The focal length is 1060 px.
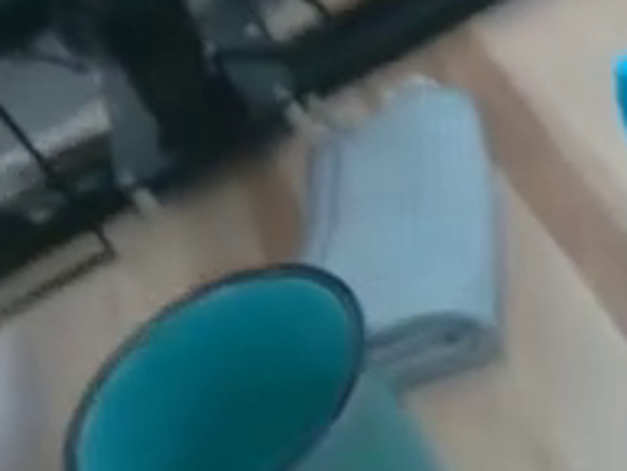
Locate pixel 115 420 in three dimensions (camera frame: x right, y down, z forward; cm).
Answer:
(-6.9, 6.6, 38.0)

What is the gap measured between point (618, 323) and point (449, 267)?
0.257 feet

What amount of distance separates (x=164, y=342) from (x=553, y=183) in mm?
218

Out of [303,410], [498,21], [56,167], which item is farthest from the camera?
[56,167]

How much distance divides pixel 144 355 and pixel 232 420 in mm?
48

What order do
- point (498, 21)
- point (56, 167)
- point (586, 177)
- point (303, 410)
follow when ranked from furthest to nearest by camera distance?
point (56, 167), point (498, 21), point (586, 177), point (303, 410)

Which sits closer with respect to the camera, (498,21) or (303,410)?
(303,410)

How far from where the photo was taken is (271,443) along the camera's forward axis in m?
0.429

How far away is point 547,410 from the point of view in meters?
0.406

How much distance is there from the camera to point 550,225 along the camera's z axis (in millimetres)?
490

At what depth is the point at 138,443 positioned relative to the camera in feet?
1.269

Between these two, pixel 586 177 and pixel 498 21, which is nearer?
pixel 586 177

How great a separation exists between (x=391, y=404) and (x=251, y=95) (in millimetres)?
368

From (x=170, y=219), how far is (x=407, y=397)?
260 millimetres

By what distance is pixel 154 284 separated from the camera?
61.6 centimetres

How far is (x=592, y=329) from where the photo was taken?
1.401 feet

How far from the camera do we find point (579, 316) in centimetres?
43.6

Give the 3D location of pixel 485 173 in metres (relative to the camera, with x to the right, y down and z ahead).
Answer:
(0.085, -0.030, 0.516)

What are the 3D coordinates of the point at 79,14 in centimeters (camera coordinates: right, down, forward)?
(-13.3, -12.6, 64.9)

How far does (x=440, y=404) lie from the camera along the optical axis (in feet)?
1.432

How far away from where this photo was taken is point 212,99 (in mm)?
675

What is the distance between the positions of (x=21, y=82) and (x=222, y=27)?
0.250 meters
